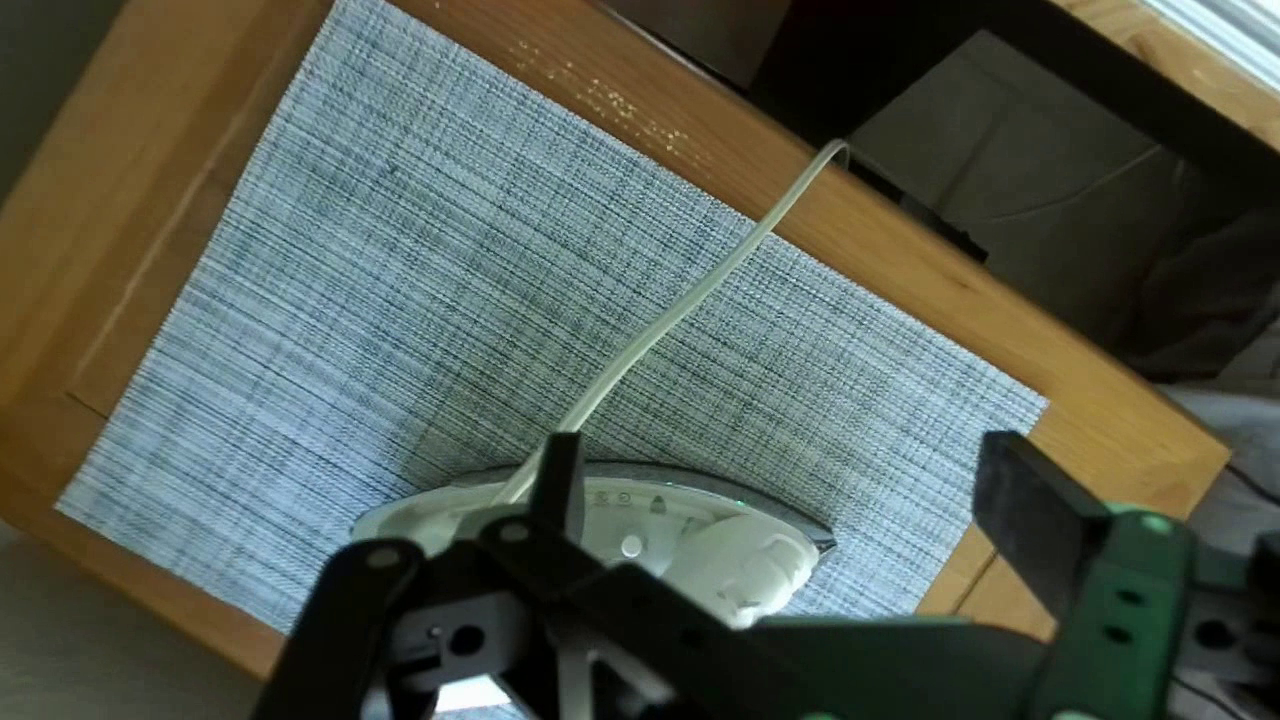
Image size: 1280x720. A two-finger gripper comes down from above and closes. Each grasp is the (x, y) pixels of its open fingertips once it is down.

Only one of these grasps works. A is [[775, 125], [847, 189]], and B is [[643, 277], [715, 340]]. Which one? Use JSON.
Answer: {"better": "B", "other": "off_balance"}

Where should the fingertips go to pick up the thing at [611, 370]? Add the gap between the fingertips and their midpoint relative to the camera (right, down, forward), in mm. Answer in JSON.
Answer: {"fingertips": [[647, 296], [695, 335]], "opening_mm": 33, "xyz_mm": [14, -26, 394]}

